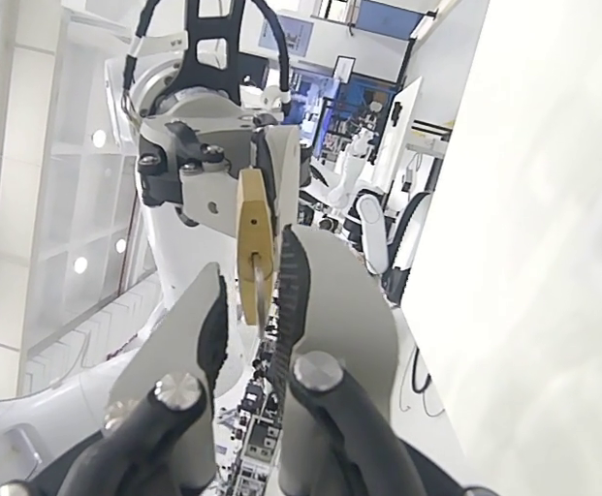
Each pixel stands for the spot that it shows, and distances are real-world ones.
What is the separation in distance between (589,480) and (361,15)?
232.53 inches

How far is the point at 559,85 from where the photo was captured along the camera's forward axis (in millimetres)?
480

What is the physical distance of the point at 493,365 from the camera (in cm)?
47.2

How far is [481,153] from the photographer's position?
2.178ft

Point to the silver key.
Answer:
(265, 290)

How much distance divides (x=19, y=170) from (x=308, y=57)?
358.7cm

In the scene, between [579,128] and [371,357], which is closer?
[371,357]

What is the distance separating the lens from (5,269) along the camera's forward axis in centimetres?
380.0

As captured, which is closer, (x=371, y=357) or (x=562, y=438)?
(x=371, y=357)

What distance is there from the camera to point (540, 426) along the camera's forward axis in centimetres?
36.8

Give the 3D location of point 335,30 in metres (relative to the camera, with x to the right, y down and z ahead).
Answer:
(0.424, -2.594, 5.694)

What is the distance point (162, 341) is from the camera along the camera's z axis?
3.78 inches

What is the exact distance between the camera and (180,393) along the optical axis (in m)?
0.080

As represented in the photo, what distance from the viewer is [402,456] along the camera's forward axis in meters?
0.071

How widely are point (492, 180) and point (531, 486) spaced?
0.363 metres

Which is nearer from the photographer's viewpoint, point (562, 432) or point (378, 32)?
point (562, 432)

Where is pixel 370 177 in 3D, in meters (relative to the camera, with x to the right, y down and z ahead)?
(0.434, -0.433, 2.950)
